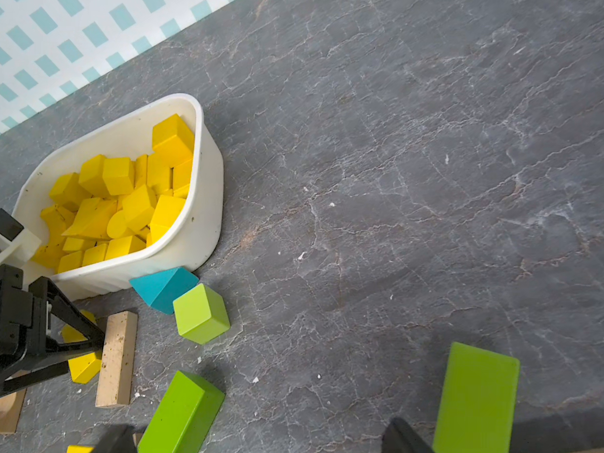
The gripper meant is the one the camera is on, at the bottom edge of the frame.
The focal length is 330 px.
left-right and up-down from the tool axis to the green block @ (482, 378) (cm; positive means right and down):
[11, 3]
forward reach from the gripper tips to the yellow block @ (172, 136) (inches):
10
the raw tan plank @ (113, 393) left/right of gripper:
left
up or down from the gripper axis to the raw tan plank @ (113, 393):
down
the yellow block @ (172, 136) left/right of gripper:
left
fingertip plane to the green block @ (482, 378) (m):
0.06
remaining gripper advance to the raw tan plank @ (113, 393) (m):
0.14
